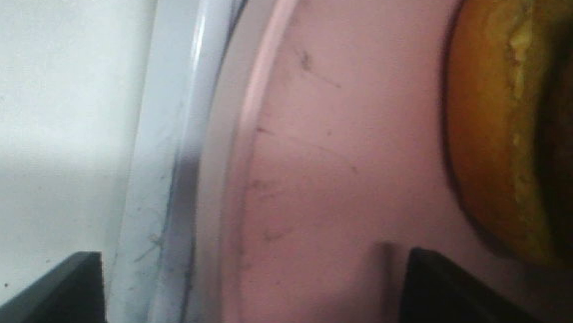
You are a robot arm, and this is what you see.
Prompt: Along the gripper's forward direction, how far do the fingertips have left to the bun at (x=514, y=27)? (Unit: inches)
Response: 1.1 inches

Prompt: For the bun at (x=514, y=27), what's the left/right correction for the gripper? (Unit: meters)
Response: right by 0.067 meters

